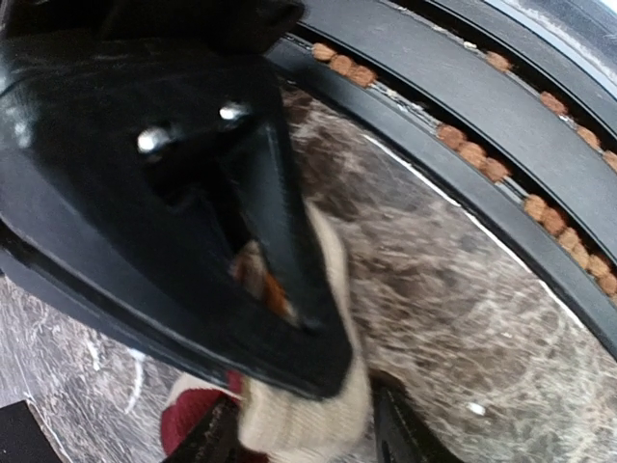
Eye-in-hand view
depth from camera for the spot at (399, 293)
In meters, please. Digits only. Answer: 0.092
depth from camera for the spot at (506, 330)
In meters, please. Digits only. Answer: 0.080
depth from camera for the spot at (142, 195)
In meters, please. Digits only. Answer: 0.042
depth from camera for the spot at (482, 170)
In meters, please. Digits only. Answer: 0.085
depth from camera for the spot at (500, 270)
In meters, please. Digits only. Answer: 0.081
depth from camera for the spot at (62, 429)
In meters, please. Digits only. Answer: 0.189
